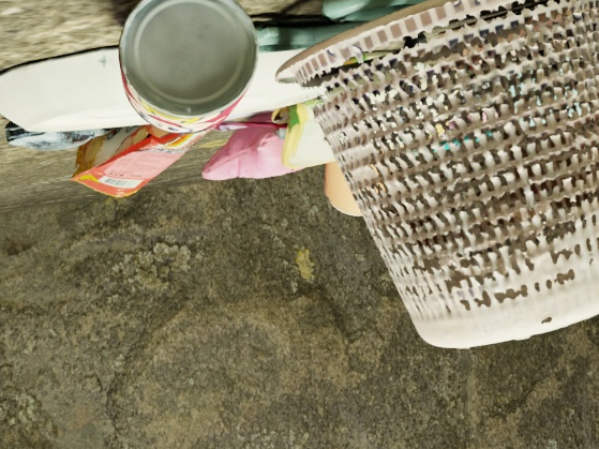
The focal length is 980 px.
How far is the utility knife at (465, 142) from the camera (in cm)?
103.4
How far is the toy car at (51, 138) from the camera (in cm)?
85.5
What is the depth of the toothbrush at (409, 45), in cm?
83.0
